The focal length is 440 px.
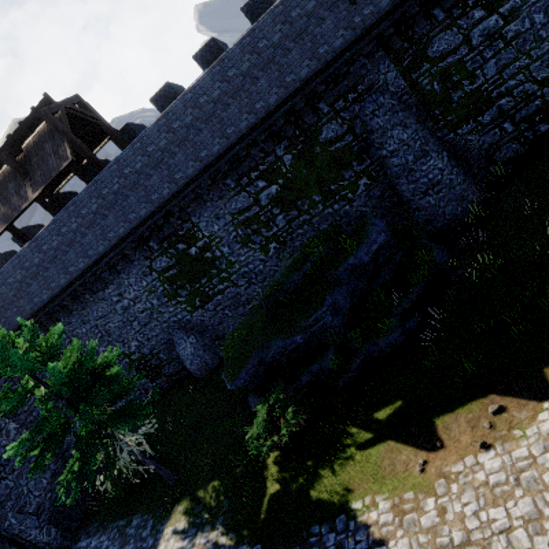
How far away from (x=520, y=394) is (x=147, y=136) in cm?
1522

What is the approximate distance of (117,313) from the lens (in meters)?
23.3

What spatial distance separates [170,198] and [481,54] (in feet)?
43.1

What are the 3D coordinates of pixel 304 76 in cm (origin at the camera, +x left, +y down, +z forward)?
(-106, -721, 1524)

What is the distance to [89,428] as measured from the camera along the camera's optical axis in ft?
52.2

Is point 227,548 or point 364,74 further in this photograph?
point 364,74

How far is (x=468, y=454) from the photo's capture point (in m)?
10.3

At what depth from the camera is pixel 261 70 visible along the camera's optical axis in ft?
50.2

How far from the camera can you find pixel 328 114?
1640 cm

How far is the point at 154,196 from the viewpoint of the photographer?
18.6m

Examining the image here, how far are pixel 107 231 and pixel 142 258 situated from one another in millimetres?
2095

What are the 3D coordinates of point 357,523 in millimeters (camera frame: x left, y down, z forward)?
(-2025, 5940, 11085)

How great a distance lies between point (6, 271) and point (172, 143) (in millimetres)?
11087

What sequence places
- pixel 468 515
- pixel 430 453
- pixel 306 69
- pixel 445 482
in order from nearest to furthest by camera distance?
pixel 468 515
pixel 445 482
pixel 430 453
pixel 306 69

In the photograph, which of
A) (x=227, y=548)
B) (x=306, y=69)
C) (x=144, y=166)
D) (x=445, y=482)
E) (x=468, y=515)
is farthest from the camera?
(x=144, y=166)

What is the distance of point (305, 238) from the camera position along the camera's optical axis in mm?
19599

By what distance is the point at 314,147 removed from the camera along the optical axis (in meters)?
17.2

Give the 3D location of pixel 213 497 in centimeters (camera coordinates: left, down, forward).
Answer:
(202, 739, 1558)

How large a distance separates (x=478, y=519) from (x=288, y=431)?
588cm

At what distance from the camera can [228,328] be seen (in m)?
23.1

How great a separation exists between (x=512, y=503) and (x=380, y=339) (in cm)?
589

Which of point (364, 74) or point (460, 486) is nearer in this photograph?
point (460, 486)

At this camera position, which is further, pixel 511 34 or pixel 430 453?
pixel 511 34
